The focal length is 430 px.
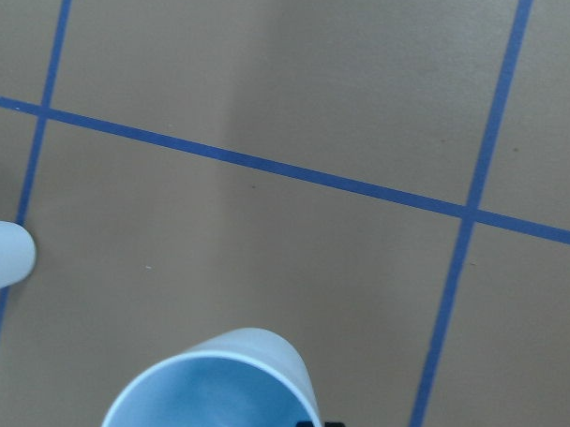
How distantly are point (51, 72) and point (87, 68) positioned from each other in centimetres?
3.9

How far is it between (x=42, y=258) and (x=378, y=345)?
12.56 inches

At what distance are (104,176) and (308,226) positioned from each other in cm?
19.5

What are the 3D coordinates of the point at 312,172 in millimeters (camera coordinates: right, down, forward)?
(23, -34, 365)

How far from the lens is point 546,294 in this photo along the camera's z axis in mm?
333

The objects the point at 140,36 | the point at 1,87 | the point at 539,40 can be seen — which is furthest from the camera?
the point at 1,87

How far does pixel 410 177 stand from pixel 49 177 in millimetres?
331

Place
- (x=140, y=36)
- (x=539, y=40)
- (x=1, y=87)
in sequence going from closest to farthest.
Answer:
(x=539, y=40)
(x=140, y=36)
(x=1, y=87)

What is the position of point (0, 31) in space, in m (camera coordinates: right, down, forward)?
(-0.279, -0.179, 0.419)

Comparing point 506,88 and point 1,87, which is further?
point 1,87

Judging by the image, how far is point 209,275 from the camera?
38.1cm

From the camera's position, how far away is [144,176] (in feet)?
1.285

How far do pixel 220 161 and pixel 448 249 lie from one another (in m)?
0.204

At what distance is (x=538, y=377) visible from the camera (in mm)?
334

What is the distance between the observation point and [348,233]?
14.16 inches

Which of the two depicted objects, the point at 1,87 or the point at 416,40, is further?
the point at 1,87

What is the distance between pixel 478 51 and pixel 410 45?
5.3 centimetres

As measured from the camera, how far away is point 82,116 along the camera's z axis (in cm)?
40.2

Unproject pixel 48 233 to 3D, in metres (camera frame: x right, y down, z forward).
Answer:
(-0.225, 0.019, 0.410)

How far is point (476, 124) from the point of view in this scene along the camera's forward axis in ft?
1.121

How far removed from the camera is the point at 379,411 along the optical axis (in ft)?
1.166

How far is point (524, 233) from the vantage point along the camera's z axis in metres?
0.336

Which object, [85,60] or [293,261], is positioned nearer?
[293,261]
